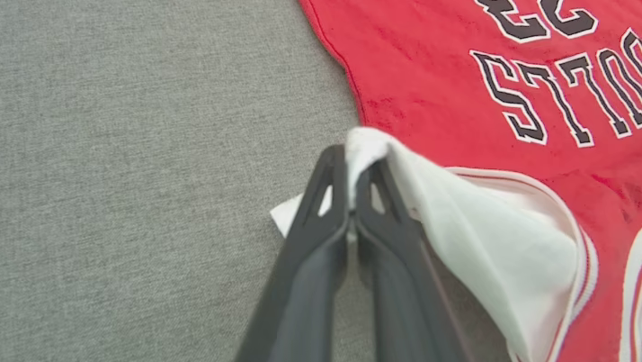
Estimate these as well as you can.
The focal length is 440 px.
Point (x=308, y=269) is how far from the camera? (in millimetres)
approximately 73 millimetres
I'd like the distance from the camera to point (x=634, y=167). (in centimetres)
approximately 24.8 centimetres
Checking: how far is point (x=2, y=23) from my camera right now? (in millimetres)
approximately 227 millimetres
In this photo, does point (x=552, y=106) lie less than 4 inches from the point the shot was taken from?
no
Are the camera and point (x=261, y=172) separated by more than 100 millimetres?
yes
